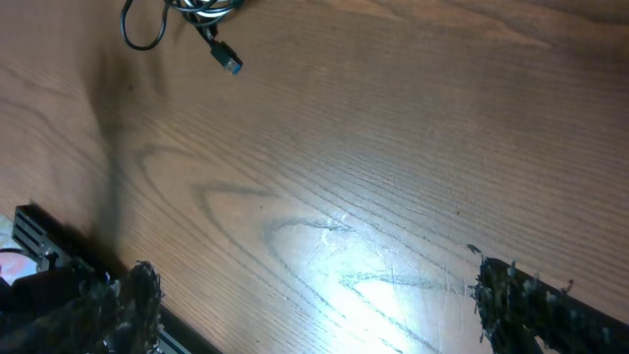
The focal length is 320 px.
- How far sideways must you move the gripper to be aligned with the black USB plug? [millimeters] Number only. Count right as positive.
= -96
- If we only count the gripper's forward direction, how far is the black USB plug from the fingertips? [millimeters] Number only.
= 281
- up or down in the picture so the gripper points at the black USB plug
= up
